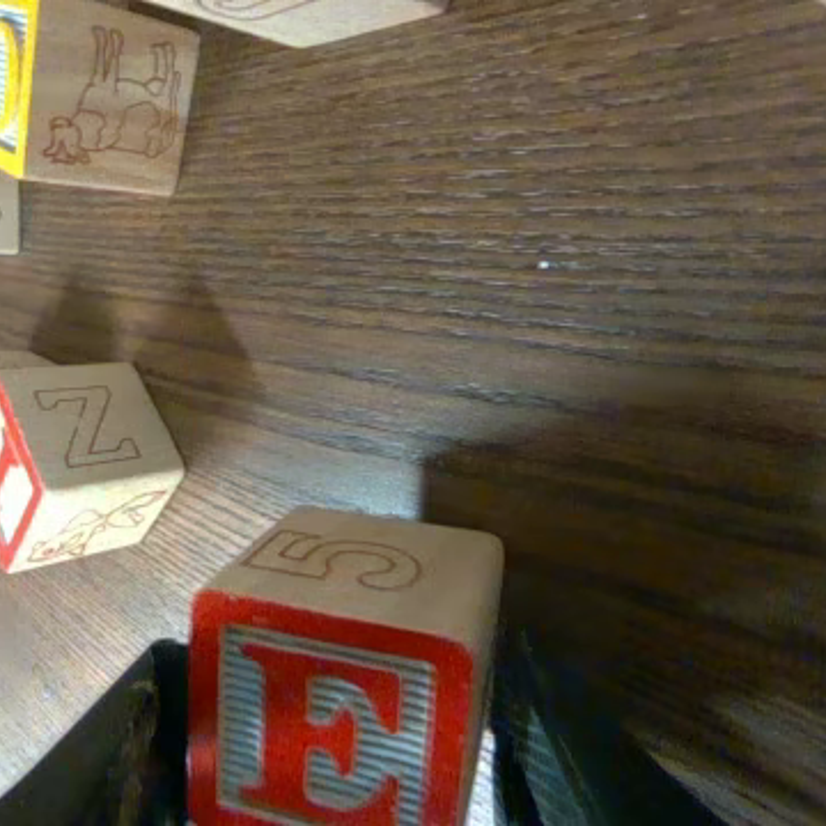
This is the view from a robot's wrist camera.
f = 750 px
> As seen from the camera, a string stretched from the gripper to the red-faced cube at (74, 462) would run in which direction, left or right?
left
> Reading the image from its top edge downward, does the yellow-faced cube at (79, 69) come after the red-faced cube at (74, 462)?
no
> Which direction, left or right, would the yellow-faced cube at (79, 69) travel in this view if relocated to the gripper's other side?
right
